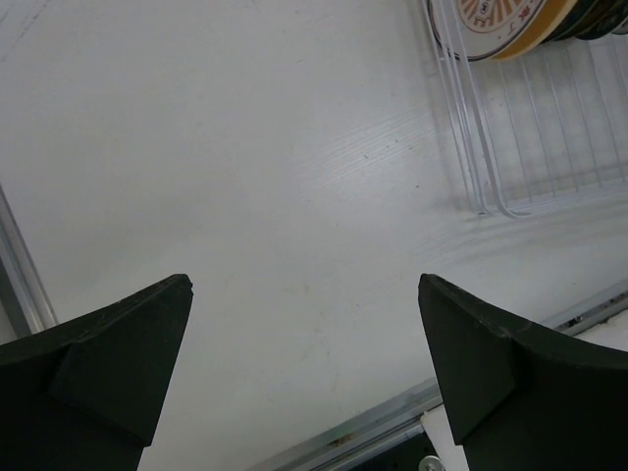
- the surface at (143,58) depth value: 47.4 cm
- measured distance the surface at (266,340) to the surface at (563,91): 49.0 cm
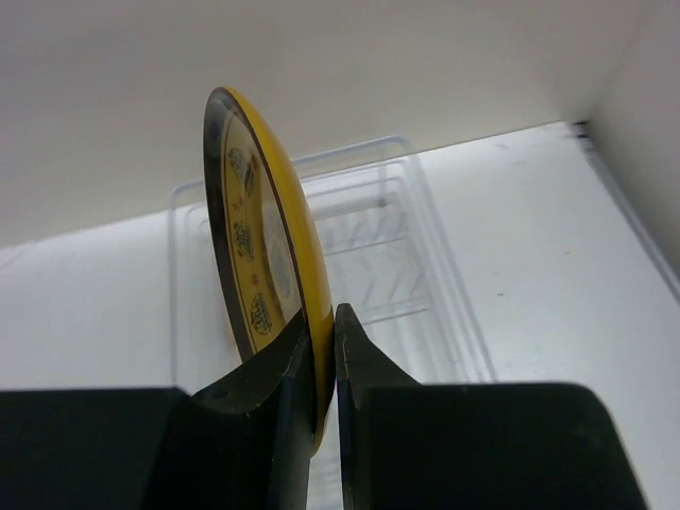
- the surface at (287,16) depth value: 43.2 cm
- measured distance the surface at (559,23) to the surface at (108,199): 64.4 cm
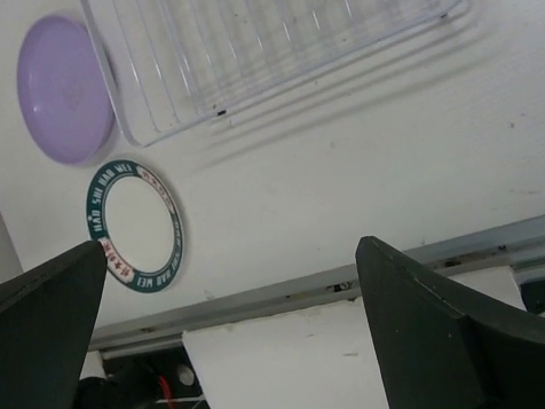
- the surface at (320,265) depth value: 47.3 cm
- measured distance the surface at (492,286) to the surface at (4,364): 38.7 cm
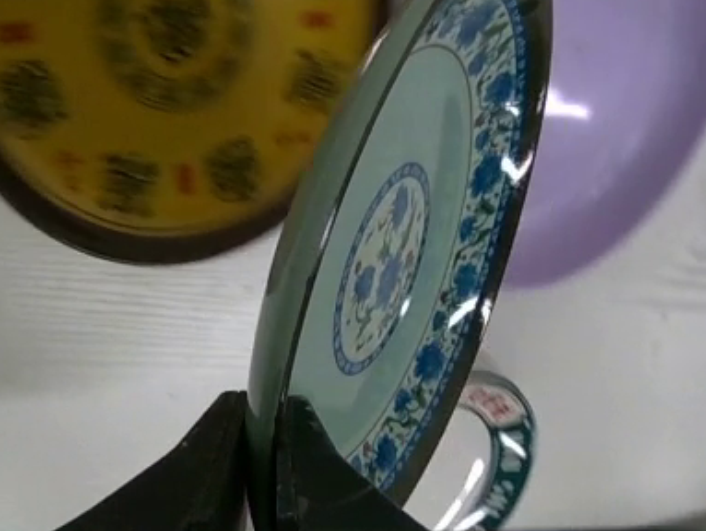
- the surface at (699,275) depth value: 50.7 cm
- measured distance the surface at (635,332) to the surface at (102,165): 38.0 cm
